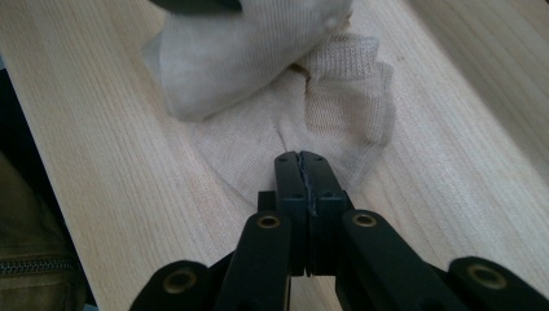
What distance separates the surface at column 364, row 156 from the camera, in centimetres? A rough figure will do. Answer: 10
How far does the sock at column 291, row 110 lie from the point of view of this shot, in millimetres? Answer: 104
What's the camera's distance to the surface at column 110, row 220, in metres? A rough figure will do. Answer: 0.12
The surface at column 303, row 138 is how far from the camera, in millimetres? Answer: 103
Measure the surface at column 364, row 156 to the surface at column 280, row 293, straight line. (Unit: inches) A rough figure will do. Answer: 3
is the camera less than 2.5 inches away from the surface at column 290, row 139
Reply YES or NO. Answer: NO
